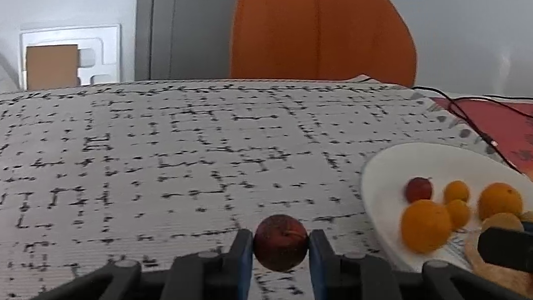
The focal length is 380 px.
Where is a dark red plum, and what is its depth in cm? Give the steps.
Location: (280, 243)
Edges: (276, 271), (285, 215)
Apparent size = sqrt((285 - 276)**2 + (271 - 215)**2) = 57 px
Real size ~ 2.3 cm
Depth = focal length * real size / apparent size = 380 * 2.3 / 57 = 15.3 cm
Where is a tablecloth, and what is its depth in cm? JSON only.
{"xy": [84, 166], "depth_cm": 28.8}
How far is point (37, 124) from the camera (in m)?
0.33
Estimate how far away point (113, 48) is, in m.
1.48
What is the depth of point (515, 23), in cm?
84.6
